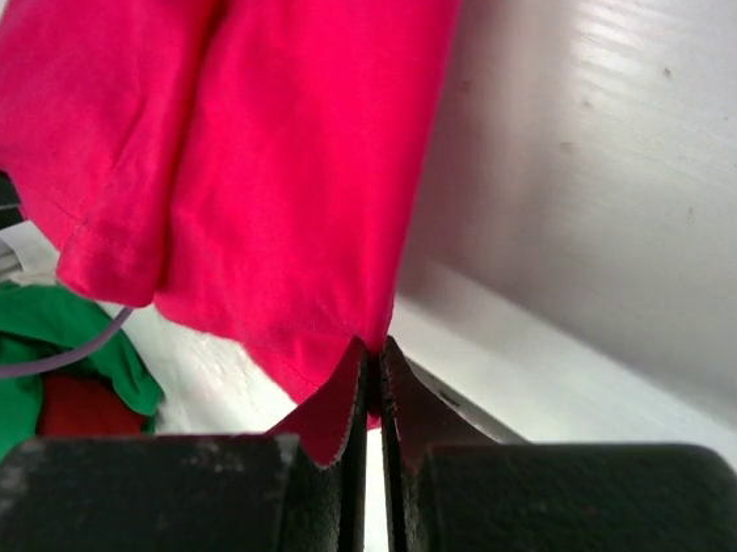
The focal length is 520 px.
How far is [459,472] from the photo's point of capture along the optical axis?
0.033m

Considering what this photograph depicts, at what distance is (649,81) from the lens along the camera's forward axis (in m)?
0.109

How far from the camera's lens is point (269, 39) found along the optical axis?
0.161 meters

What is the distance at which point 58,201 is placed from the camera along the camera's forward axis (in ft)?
0.686

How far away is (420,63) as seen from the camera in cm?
12.8

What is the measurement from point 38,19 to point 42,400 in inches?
16.29

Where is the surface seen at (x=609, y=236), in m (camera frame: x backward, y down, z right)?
(-0.131, -0.010, 0.062)

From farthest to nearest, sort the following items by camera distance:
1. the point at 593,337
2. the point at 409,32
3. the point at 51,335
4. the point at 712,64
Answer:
the point at 51,335, the point at 593,337, the point at 409,32, the point at 712,64

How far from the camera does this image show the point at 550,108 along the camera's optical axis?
0.415 ft

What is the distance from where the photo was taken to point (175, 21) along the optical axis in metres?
0.173

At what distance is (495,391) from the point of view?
187 millimetres

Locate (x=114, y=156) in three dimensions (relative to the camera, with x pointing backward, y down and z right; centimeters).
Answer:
(-19.2, -4.4, -9.4)

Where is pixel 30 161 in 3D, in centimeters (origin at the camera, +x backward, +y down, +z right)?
(-20.6, -4.5, -13.4)

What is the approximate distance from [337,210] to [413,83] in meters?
0.044

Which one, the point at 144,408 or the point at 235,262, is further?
the point at 144,408

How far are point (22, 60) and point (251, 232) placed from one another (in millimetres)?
121

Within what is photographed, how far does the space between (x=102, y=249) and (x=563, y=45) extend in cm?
16.9

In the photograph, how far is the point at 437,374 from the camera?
21.0 cm

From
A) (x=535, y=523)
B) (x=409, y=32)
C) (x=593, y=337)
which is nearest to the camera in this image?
(x=535, y=523)

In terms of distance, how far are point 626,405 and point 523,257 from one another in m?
0.054

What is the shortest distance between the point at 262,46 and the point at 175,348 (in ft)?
1.049

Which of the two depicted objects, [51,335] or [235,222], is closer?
[235,222]
